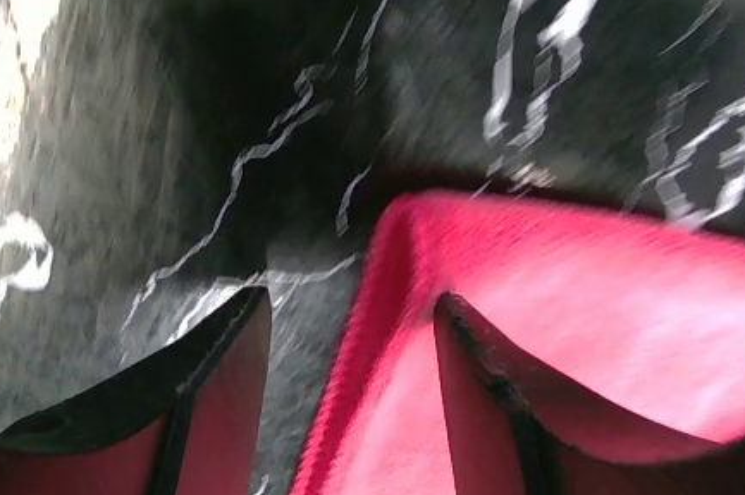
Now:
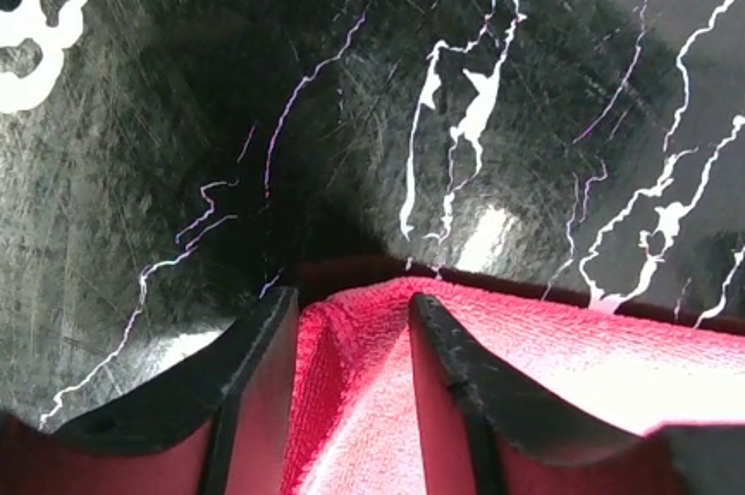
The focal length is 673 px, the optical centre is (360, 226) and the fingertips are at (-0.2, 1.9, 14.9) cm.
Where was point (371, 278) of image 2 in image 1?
[454, 181]
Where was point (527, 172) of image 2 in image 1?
[620, 78]
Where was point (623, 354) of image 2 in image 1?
[707, 272]
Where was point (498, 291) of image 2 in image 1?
[582, 201]
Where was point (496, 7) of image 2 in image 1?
out of view
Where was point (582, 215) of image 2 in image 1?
[678, 123]
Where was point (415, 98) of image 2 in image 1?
out of view
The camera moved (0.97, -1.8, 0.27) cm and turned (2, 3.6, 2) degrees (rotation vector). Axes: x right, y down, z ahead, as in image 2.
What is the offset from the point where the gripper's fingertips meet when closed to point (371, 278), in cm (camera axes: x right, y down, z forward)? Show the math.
Same point in image 1: (454, 181)
Lens distortion: small
Without the rotation = (454, 181) rotated by (-2, -3.6, -2) degrees = (410, 202)
Parallax in y = 202 − 278 = -76 px
Pixels from centre = 202 − 226 = -24 px
Depth = (focal length × move down − pixels from centre × move ahead) / parallax = (673 × (-1.8) − (-24) × 0.27) / (-76) = (-1211.4 − (-6.48)) / (-76) = -1204.92 / (-76) = 15.9 cm
Right of the camera = (x − centre x) × depth / focal length = (371 − 360) × 15.9 / 673 = 0.3 cm
Down from the camera = (y − centre y) × depth / focal length = (278 − 226) × 15.9 / 673 = 1.2 cm
From the fingertips = (right, down, depth) − fingertips = (0.3, 1.2, 15.9) − (-0.2, 1.9, 14.9) = (0.5, -0.7, 1.0) cm
Would the fingertips close on that exact spot? maybe
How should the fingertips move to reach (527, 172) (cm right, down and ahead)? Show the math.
Same point in image 1: (620, 78)
Lens distortion: small
Without the rotation = (620, 78) rotated by (-2, -3.6, -2) degrees = (566, 97)
Parallax in y = 97 − 172 = -75 px
Pixels from centre = 97 − 226 = -129 px
Depth = (focal length × move down − pixels from centre × move ahead) / parallax = (673 × (-1.8) − (-129) × 0.27) / (-75) = (-1211.4 − (-34.83)) / (-75) = -1176.57 / (-75) = 15.7 cm
Right of the camera = (x − centre x) × depth / focal length = (527 − 360) × 15.7 / 673 = 3.9 cm
Down from the camera = (y − centre y) × depth / focal length = (172 − 226) × 15.7 / 673 = -1.3 cm
From the fingertips = (right, down, depth) − fingertips = (3.9, -1.3, 15.7) − (-0.2, 1.9, 14.9) = (4.1, -3.2, 0.8) cm
Would the fingertips close on that exact spot? no
